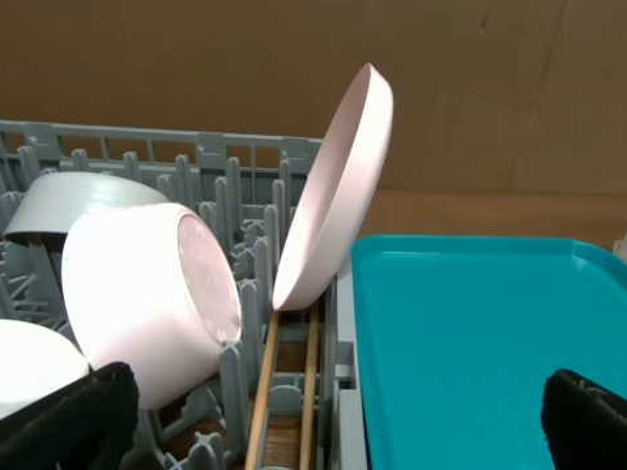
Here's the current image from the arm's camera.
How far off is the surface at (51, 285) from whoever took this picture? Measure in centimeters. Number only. 33.4
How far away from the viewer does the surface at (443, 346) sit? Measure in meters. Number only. 0.338
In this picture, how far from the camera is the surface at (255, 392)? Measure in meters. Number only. 0.286
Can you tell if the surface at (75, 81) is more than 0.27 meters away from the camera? yes
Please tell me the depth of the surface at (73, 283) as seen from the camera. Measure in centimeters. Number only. 19.9
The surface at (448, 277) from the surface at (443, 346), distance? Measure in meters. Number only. 0.102
